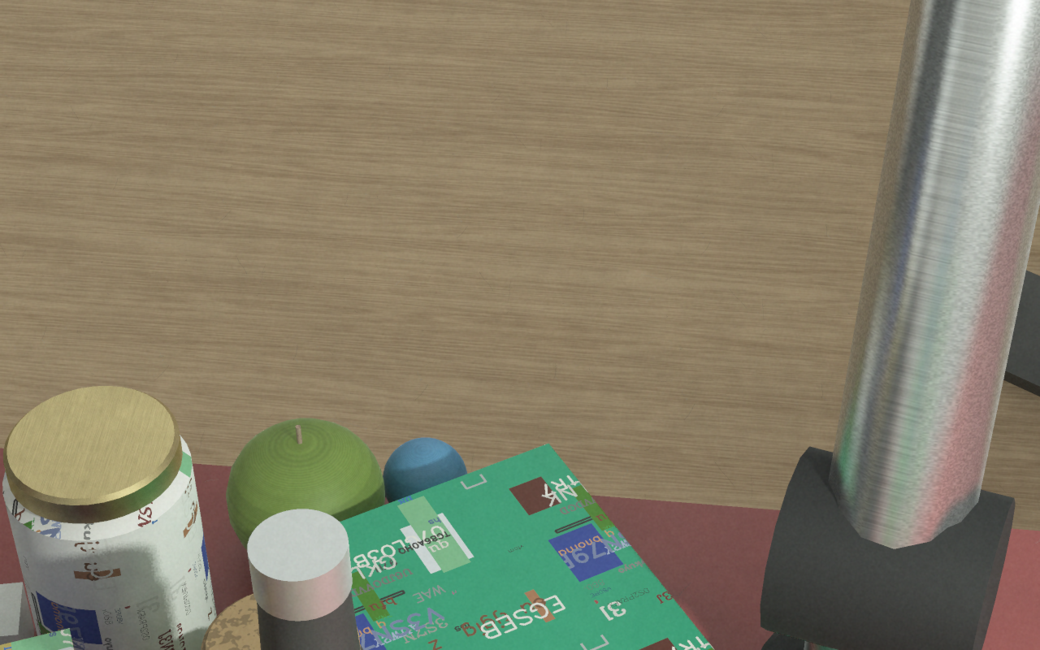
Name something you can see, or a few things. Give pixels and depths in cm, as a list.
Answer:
- jar [109, 522]: 89.0 cm

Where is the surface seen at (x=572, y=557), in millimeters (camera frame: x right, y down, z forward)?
(24, 106, 944)

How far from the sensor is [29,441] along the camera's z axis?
35.75 inches

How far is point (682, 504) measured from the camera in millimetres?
1053

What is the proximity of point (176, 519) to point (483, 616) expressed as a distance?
0.464 ft

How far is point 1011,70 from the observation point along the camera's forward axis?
746mm

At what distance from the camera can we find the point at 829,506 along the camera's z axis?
0.841 metres

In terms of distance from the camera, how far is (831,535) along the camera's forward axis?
32.89 inches

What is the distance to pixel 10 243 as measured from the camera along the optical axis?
256.8 cm

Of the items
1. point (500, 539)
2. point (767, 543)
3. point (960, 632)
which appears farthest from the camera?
point (767, 543)

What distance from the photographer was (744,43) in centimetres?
289.7

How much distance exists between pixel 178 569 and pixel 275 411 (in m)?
1.398

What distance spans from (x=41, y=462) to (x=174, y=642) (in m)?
0.110

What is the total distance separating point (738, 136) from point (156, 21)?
864mm

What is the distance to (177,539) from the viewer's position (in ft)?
3.009

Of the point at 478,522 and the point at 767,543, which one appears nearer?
the point at 478,522

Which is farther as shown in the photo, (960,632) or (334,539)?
(960,632)

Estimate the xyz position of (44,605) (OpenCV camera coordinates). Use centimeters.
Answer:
(-21.3, 12.6, 92.8)
